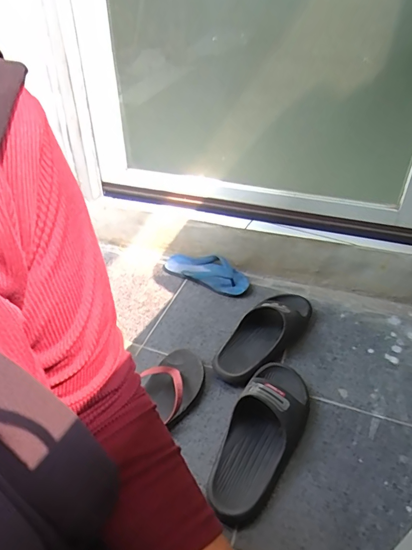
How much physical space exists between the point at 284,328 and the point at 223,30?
65.8cm

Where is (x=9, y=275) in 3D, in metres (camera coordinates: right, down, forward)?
(-0.097, 0.000, 0.196)

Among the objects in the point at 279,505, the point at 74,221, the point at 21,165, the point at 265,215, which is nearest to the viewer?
the point at 21,165

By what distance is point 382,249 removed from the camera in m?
0.914

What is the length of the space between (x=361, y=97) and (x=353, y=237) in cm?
33.2

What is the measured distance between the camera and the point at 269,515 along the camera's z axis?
58.7 centimetres

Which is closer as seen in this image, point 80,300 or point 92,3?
point 80,300

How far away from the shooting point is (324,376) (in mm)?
789

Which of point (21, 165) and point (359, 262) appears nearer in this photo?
point (21, 165)

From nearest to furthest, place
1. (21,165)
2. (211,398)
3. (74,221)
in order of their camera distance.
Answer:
(21,165) → (74,221) → (211,398)

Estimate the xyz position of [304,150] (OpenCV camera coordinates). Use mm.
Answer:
(280, -352, 1115)

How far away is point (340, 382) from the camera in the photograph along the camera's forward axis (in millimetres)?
781

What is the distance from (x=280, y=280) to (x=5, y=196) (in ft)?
2.890

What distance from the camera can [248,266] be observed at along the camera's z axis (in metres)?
1.057

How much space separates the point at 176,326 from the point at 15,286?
2.301ft

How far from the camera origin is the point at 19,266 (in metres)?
0.197

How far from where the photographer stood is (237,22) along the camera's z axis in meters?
0.844

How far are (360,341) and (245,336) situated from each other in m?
0.250

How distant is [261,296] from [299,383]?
288 millimetres

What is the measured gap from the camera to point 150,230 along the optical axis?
42.27 inches

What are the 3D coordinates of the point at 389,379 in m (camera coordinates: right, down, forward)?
(0.364, 0.206, 0.782)

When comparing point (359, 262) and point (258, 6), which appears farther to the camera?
point (359, 262)

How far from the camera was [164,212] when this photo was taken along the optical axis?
1051mm
